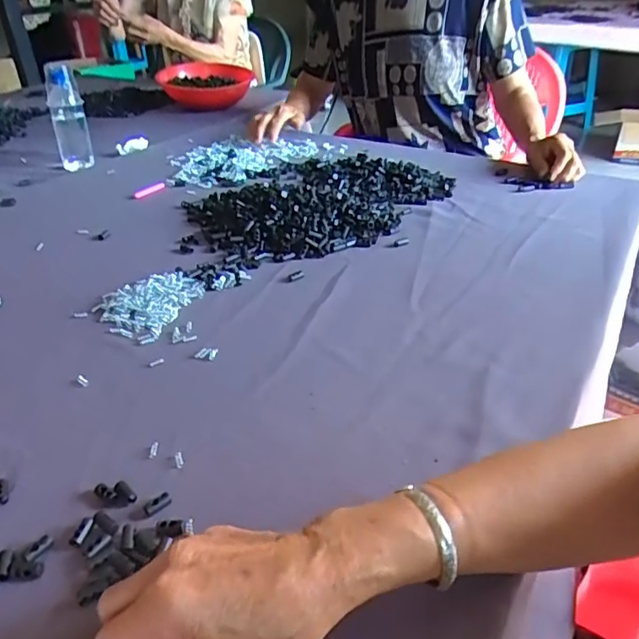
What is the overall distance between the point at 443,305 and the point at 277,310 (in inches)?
7.05

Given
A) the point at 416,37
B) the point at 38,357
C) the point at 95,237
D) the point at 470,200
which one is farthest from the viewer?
the point at 416,37

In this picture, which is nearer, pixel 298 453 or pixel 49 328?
pixel 298 453

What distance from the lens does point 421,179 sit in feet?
2.884

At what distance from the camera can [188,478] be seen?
41.4 centimetres

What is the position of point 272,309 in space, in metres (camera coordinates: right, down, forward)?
(-0.050, -0.010, 0.587)

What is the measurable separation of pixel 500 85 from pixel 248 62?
0.919 metres

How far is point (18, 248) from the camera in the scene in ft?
2.417

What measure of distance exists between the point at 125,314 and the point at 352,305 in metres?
0.244

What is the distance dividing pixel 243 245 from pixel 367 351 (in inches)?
10.16

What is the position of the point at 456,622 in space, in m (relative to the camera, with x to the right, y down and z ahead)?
(0.075, 0.166, 0.300)

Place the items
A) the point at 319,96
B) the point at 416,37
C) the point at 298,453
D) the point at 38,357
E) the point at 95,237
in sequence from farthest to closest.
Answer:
1. the point at 319,96
2. the point at 416,37
3. the point at 95,237
4. the point at 38,357
5. the point at 298,453

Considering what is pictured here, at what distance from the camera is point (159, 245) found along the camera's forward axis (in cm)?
73.6

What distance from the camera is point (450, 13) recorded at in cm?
99.5

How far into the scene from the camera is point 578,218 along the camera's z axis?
78.9cm

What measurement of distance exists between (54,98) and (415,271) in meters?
0.779

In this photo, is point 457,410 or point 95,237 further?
point 95,237

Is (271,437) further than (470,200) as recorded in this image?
No

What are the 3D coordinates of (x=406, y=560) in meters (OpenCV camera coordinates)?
(0.044, 0.121, 0.275)

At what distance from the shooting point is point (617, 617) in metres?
0.393

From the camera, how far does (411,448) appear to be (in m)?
0.425

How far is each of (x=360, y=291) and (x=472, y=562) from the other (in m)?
0.357

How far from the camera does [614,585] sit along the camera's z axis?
37.8 cm
